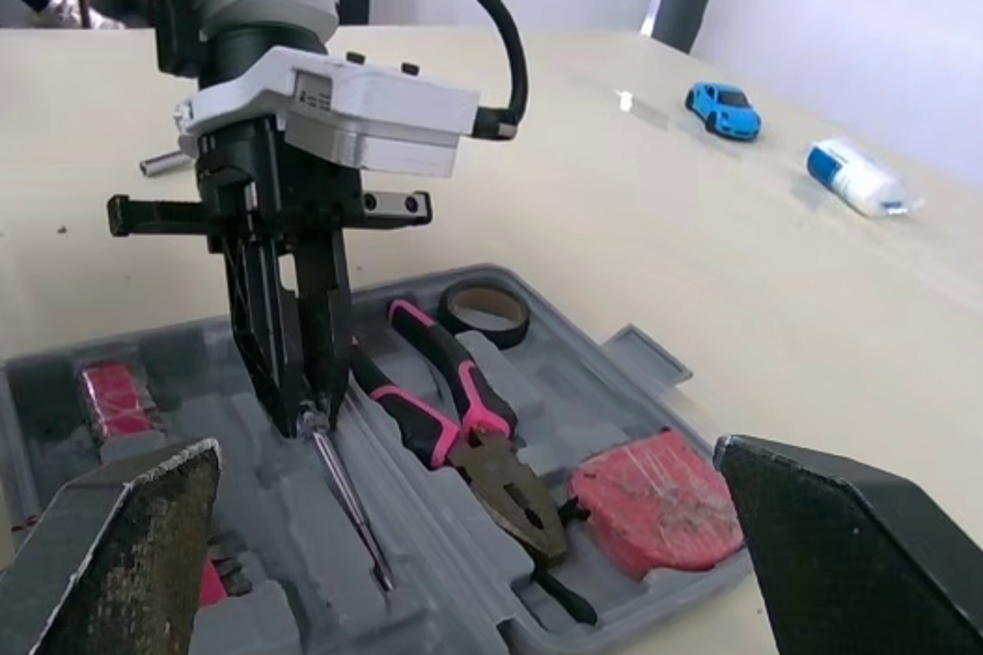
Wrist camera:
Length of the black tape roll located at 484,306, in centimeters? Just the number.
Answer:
4.3
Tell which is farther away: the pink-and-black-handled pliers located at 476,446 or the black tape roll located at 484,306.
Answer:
black tape roll
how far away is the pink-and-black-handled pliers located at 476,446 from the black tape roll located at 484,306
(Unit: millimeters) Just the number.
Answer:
100
